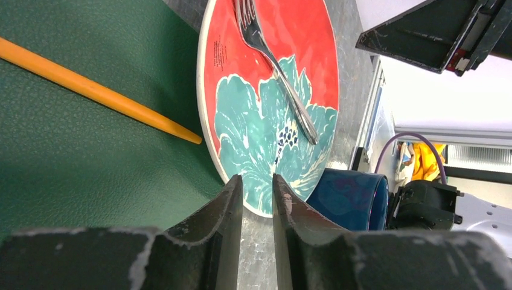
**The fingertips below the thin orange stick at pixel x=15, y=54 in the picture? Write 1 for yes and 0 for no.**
1

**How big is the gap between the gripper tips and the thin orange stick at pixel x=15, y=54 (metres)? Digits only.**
0.12

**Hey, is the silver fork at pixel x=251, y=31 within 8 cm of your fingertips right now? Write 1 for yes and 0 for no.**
0

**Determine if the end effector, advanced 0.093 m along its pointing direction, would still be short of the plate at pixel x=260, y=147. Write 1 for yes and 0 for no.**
0

